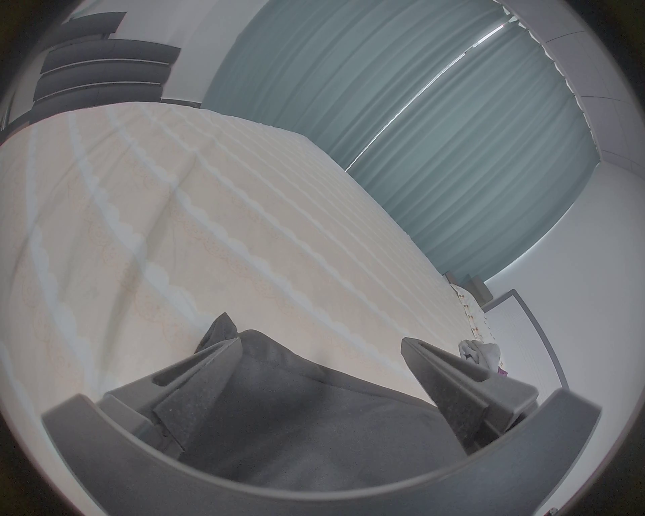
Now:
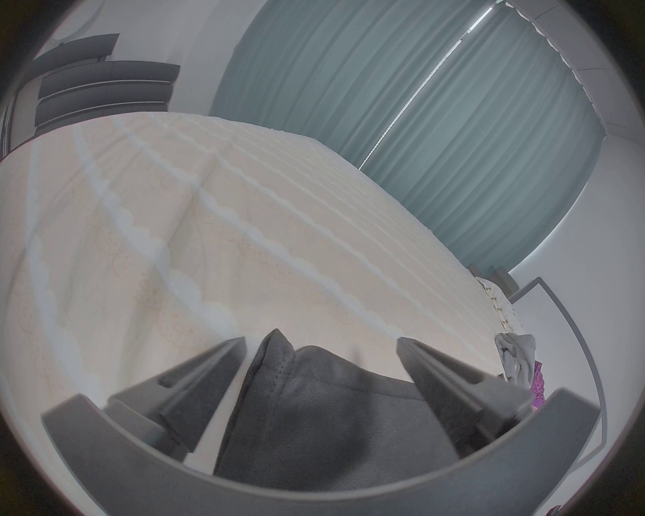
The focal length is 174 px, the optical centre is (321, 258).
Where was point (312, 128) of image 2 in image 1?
[304, 124]
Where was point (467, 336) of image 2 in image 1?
[425, 339]
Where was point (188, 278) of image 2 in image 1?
[160, 268]
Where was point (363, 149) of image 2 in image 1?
[354, 149]
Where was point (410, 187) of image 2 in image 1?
[395, 191]
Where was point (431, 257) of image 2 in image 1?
[401, 261]
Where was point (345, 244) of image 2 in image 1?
[306, 245]
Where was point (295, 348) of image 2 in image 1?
[240, 330]
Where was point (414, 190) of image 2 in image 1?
[399, 194]
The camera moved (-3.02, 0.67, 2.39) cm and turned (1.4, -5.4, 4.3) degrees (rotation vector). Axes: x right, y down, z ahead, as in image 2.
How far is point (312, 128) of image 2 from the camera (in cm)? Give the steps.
In image 1: (304, 124)
Lens distortion: too large to triangulate
Estimated depth ≈ 118.2 cm
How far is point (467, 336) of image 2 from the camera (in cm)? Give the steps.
In image 1: (425, 339)
Lens distortion: too large to triangulate
Estimated depth ≈ 26.9 cm
